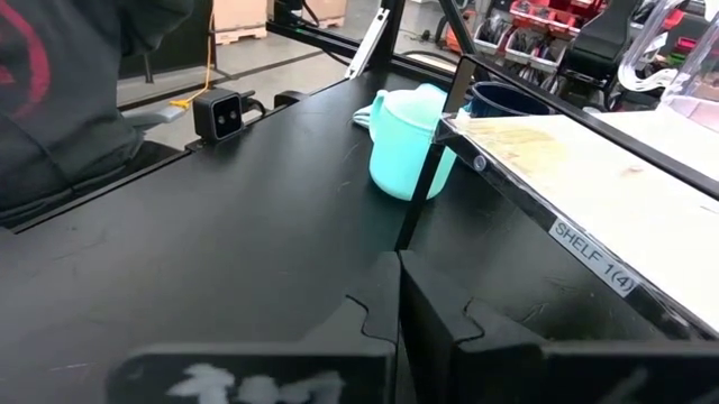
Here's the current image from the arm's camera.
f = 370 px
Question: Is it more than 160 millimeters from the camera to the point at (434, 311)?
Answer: no

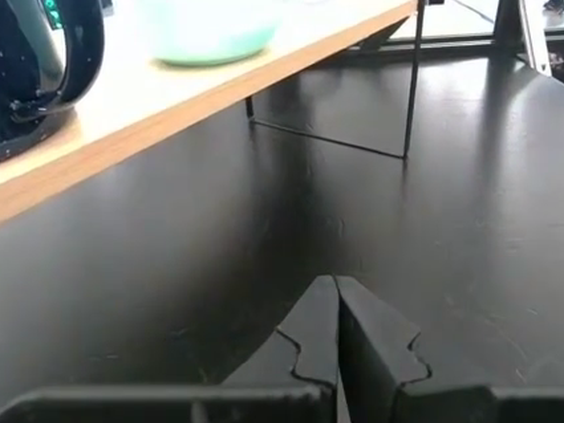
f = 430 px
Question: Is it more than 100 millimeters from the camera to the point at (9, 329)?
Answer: yes

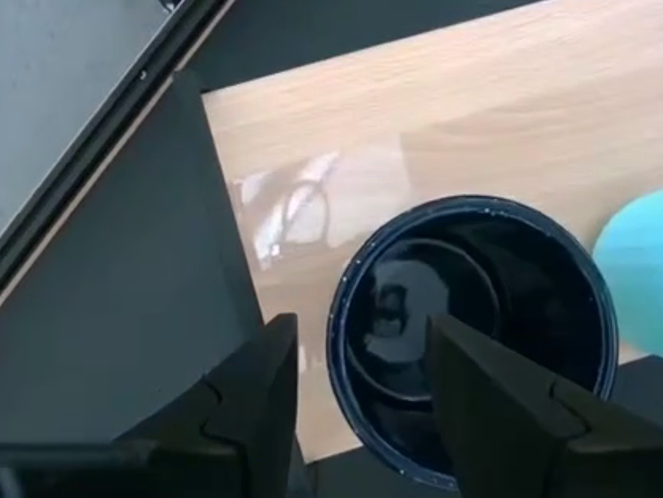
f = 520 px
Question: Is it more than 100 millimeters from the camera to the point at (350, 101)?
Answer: yes

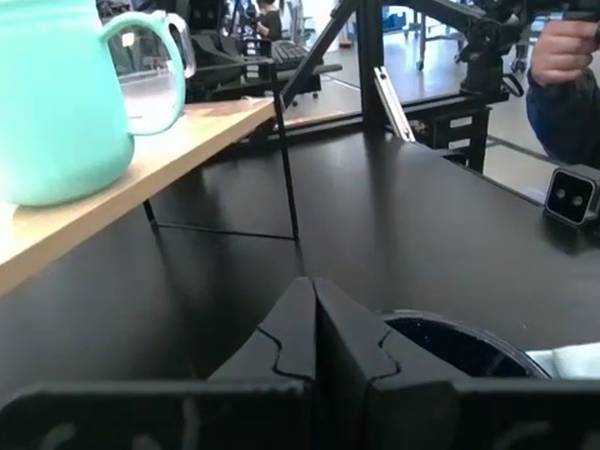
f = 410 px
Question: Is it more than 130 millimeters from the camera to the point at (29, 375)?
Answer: yes

